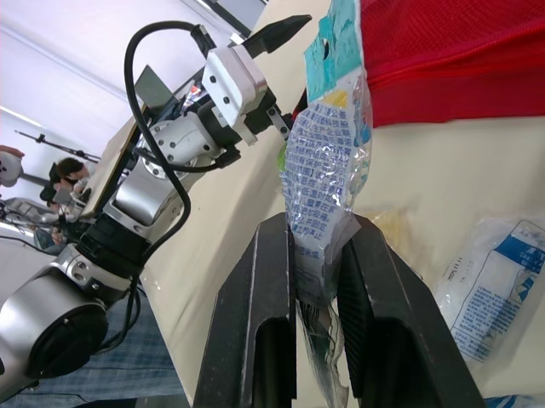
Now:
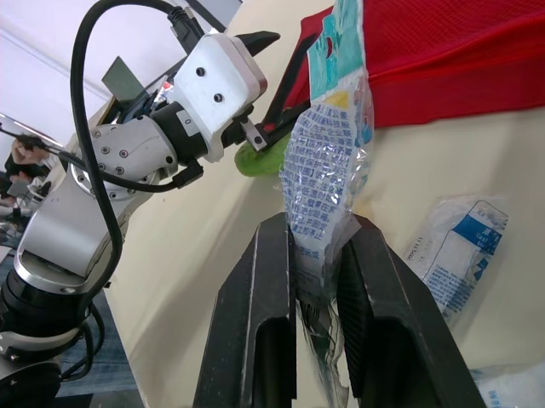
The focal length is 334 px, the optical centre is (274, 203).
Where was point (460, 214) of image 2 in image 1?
[502, 234]
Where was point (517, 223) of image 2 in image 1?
out of view
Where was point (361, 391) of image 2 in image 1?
on the gripper
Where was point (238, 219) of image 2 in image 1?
hidden
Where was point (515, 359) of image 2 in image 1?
out of view
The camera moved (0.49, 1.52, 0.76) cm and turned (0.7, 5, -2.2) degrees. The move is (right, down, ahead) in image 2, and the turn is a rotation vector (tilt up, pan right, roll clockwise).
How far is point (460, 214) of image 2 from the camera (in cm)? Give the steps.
In image 1: (502, 234)
Lens distortion: small
With the camera's turn undone = (502, 234) rotated by (-0.7, -5, 2.2) degrees = (461, 244)
Disparity in y = 244 - 214 = 30 px
Pixels from centre = 244 - 203 = 41 px
Depth = (focal length * move down - pixels from centre * move ahead) / disparity = (334 * 1.52 - 41 * 0.76) / 30 = (507.68 - 31.16) / 30 = 476.52 / 30 = 15.9 cm
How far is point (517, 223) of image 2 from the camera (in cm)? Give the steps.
In image 1: out of view, so can't triangulate
Depth by eye: about 14.8 cm
